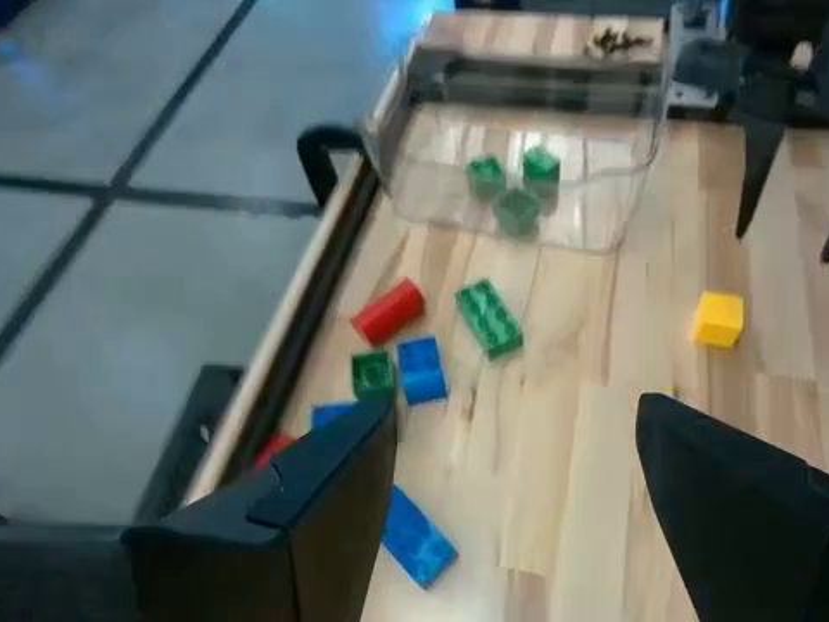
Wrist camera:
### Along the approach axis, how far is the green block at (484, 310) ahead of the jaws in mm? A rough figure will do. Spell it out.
Three hundred thirty-nine millimetres

